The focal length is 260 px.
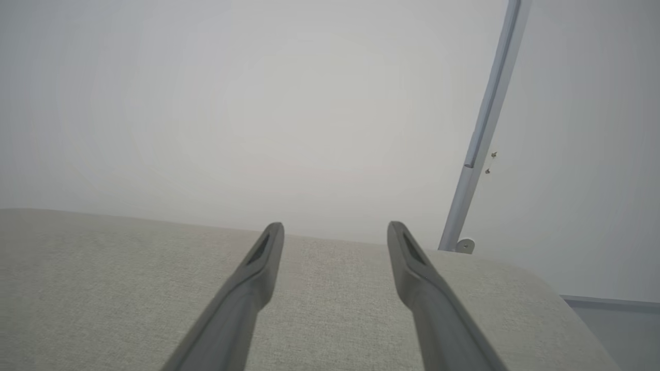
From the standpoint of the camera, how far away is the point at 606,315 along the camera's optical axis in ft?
2.337

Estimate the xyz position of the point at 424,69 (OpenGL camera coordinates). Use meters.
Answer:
(0.167, 0.207, -0.453)

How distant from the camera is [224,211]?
0.594m

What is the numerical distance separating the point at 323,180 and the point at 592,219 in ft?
2.174

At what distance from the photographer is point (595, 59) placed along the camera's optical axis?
0.474 m

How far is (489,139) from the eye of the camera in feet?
1.809

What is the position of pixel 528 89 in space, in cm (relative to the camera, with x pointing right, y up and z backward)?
(40.0, 19.5, -50.7)

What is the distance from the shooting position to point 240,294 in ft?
0.252

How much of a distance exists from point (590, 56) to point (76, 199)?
1179 mm

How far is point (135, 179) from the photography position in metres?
0.578

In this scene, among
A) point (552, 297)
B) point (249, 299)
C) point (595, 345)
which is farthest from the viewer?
point (552, 297)

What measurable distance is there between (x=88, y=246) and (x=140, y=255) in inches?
4.01

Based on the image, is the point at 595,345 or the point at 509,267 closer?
the point at 595,345

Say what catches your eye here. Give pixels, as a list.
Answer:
- slanted grey metal bar [483,129]

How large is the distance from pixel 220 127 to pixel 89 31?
29.6 centimetres

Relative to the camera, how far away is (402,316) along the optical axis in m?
0.293

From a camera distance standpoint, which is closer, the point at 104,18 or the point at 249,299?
the point at 249,299

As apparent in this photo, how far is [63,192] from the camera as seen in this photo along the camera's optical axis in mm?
607
